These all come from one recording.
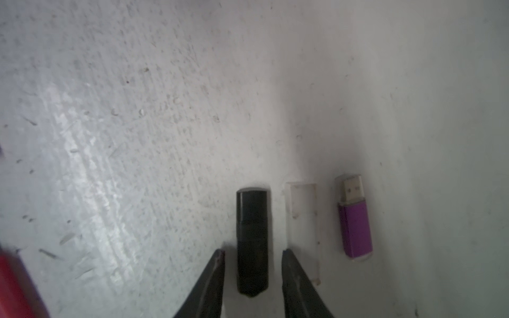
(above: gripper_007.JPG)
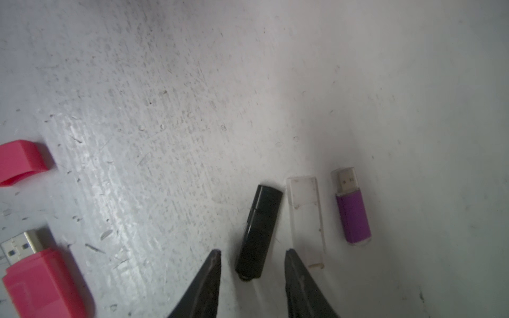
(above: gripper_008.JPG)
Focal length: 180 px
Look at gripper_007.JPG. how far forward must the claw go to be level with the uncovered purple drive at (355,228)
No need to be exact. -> Around 18 millimetres to go.
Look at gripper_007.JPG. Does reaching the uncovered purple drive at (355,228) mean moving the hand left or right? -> It's right for the uncovered purple drive at (355,228).
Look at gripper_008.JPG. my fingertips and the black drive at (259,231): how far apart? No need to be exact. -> About 16 millimetres straight-line.
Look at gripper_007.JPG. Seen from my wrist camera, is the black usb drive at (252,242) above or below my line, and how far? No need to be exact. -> Offset is 8 millimetres up.
